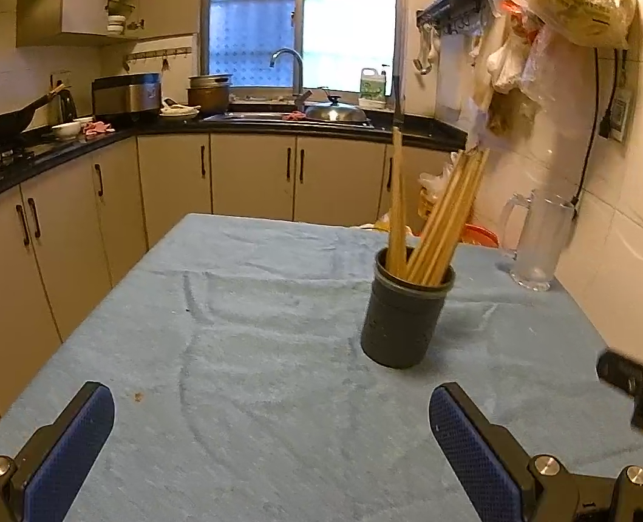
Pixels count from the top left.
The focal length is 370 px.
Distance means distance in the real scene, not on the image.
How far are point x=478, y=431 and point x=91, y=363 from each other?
Roughly 35.4 cm
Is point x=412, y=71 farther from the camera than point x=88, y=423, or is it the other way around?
Point x=412, y=71
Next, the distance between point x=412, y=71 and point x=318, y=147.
Roughly 81.1 cm
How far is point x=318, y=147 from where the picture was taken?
Roughly 148.0 cm
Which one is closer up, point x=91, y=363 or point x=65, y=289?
Point x=91, y=363
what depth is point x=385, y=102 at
Roughly 189.7 cm
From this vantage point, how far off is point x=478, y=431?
Roughly 8.7 cm
